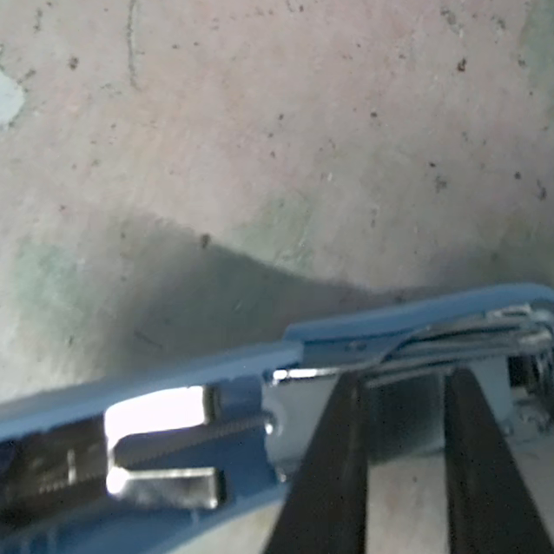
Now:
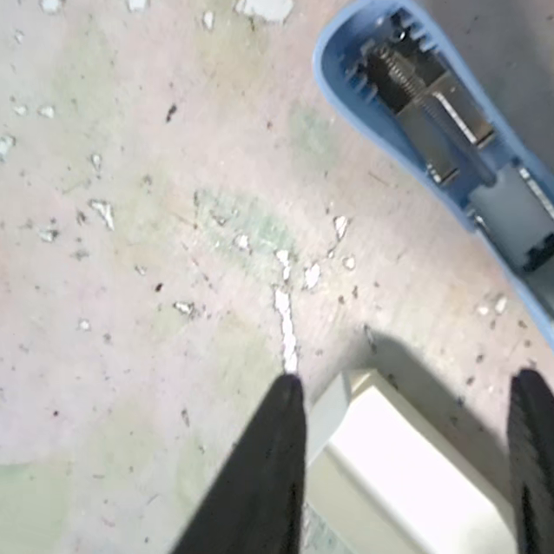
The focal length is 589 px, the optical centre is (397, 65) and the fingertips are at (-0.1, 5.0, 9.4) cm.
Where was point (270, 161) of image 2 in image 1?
out of view
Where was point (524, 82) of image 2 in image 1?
[342, 198]
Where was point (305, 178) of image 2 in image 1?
[40, 349]
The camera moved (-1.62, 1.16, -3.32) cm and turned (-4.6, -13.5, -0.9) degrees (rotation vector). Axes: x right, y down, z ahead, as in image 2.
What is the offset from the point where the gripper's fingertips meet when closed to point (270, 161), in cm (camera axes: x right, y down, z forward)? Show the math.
In image 1: out of view, so can't triangulate
Depth by eye: about 16.9 cm
Right of the camera: about -3.6 cm
Down from the camera: about 2.6 cm
Offset = (right, down, depth) - fingertips = (-3.6, 2.6, 16.9) - (-0.1, 5.0, 9.4) = (-3.5, -2.4, 7.5) cm
Between the fingers? no
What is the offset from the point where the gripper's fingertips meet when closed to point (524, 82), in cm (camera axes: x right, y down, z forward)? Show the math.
In image 1: (342, 198)
Lens distortion: small, but non-square pixels can throw off triangulation
Depth by eye: about 15.5 cm
Right of the camera = (x - centre x) * depth / focal length = (524 - 397) * 15.5 / 589 = 3.3 cm
Down from the camera = (y - centre y) * depth / focal length = (82 - 65) * 15.5 / 589 = 0.4 cm
Offset = (right, down, depth) - fingertips = (3.3, 0.4, 15.5) - (-0.1, 5.0, 9.4) = (3.4, -4.6, 6.1) cm
Between the fingers? no
